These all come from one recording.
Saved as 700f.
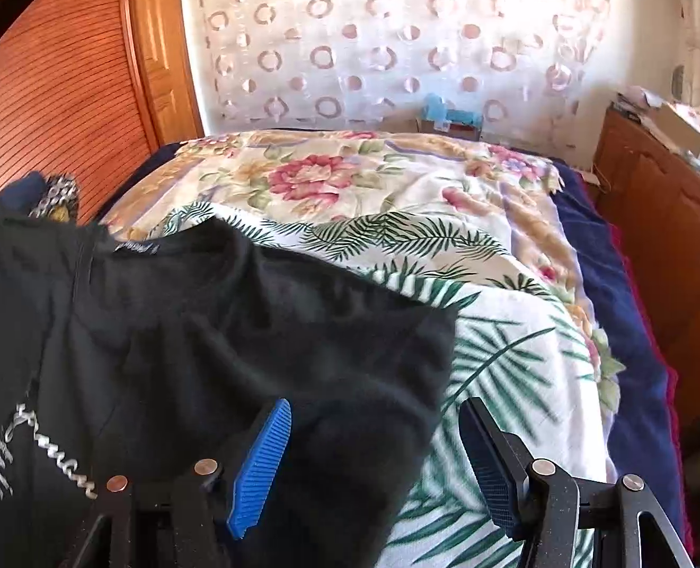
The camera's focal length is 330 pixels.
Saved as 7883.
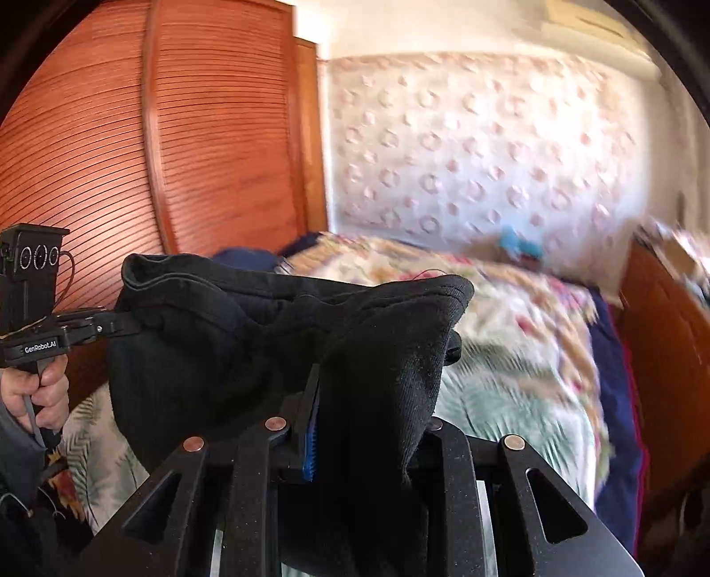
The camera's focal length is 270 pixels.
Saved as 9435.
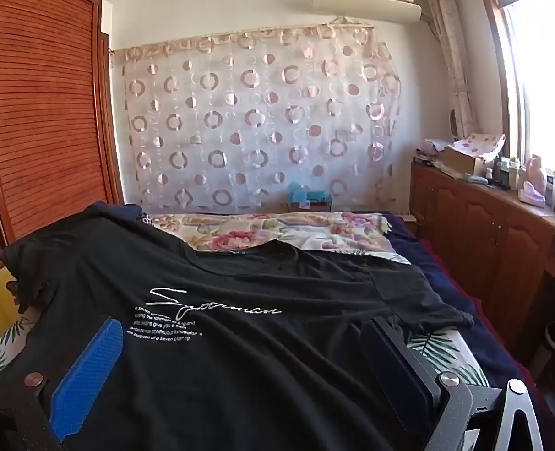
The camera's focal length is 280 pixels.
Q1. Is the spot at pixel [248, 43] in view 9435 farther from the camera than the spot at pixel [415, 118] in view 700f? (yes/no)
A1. yes

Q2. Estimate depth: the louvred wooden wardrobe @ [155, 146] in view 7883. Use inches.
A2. 23.2

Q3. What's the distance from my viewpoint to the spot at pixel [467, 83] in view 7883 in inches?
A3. 48.3

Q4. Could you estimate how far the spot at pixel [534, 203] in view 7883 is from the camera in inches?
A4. 55.9

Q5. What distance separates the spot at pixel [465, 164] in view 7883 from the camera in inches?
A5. 60.3

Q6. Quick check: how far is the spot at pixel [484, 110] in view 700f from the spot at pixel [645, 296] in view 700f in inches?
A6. 45.7

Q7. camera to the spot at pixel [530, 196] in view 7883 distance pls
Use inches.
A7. 55.6

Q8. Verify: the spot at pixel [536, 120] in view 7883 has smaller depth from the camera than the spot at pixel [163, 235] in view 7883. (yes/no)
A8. no

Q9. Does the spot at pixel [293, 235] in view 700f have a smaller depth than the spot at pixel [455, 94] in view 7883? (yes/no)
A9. yes

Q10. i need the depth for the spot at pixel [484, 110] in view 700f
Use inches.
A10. 56.4

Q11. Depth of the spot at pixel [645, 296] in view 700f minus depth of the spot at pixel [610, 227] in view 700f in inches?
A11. 11.1

